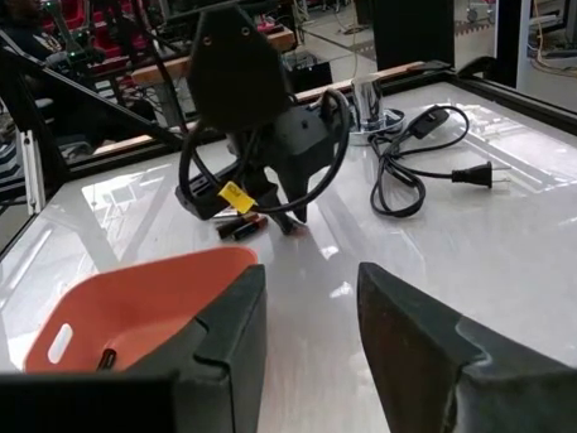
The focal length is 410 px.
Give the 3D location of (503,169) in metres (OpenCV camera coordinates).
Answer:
(0.222, -0.048, 0.432)

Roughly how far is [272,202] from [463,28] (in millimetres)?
4982

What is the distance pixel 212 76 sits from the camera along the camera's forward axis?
0.800 feet

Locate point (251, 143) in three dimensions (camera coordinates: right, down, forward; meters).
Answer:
(-0.029, -0.058, 0.327)

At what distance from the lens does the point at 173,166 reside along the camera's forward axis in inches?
26.22

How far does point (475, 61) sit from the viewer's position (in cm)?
67.1

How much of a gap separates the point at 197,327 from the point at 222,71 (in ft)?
0.67

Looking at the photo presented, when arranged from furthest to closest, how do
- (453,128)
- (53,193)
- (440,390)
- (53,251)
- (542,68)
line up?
(542,68), (53,193), (453,128), (53,251), (440,390)

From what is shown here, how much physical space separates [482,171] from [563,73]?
11.088 ft

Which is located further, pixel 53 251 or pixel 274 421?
pixel 53 251

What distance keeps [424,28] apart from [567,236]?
2.92m

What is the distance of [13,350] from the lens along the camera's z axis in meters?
0.35

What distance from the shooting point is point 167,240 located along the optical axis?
463 mm

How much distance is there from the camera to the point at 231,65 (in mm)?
243

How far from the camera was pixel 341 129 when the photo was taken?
32.3cm

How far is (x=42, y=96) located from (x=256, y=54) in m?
0.66

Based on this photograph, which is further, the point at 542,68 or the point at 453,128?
the point at 542,68

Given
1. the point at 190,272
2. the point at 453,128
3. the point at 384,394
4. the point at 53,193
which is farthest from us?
the point at 53,193

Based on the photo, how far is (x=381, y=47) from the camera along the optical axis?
289.9 cm

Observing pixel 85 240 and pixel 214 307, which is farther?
pixel 85 240

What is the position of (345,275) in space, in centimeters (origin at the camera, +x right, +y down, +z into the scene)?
(4.7, 4.9, 34.4)

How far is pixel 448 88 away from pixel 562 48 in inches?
139.48

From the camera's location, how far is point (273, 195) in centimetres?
37.1
